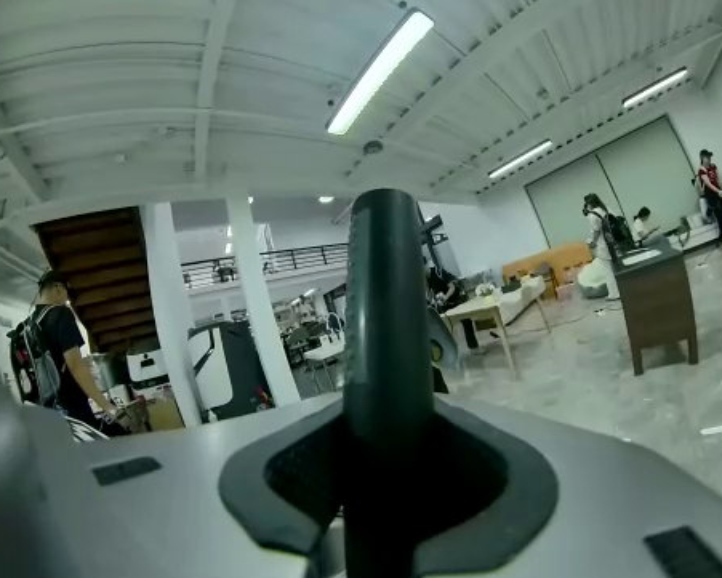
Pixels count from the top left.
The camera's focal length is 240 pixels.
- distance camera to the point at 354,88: 142.2 centimetres
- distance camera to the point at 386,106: 204.5 centimetres
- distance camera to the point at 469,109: 224.8 centimetres
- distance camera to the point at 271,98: 164.2 centimetres
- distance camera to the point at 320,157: 266.7 centimetres
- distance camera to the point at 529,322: 330.9 centimetres
